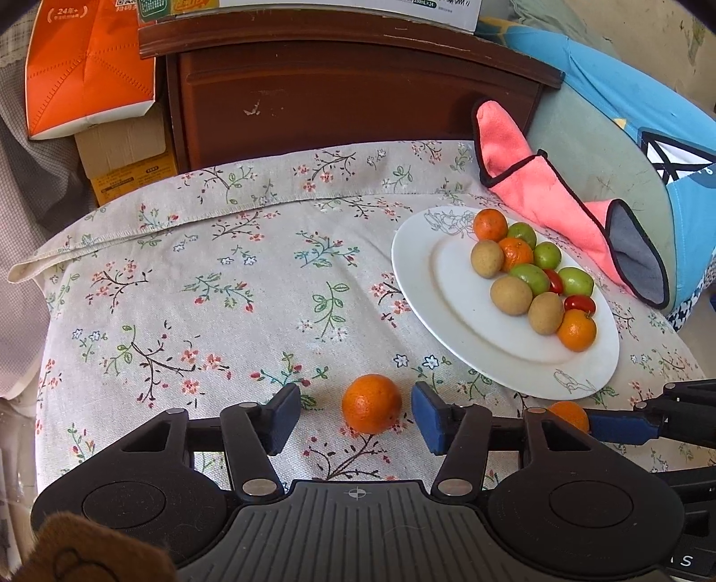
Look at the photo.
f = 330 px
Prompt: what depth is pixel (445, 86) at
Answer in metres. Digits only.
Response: 0.30

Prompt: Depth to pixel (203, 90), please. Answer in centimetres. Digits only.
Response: 22

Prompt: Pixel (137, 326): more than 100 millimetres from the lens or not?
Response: Yep

